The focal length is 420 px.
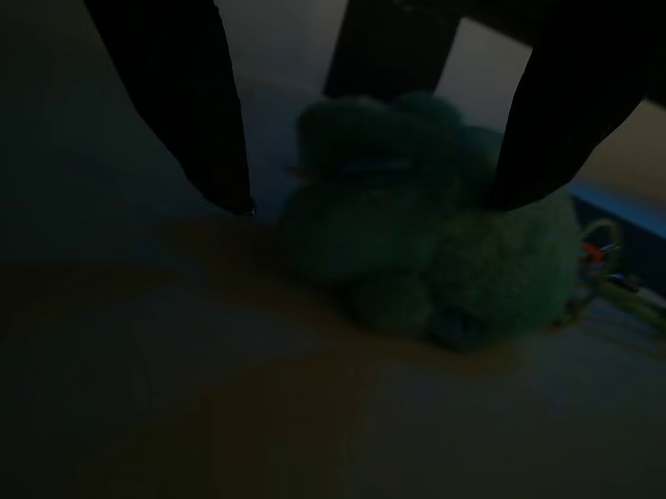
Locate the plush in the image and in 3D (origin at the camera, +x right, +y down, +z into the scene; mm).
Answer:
[437, 266], at (26, 5, 104)

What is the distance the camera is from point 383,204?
101 mm

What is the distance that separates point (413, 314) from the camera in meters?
0.105

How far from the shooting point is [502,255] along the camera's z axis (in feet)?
0.363

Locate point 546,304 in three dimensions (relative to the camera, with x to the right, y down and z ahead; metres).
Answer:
(0.053, 0.015, 0.105)

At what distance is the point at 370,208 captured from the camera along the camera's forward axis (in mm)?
101

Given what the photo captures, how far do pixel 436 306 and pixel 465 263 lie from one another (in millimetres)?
13

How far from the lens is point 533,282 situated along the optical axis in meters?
0.106

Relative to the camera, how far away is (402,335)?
4.30 inches

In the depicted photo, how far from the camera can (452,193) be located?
11.7cm

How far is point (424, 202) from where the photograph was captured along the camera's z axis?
0.105 meters

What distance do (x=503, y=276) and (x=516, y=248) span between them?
1.2 cm

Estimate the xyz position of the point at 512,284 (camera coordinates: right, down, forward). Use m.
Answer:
(0.044, 0.010, 0.104)
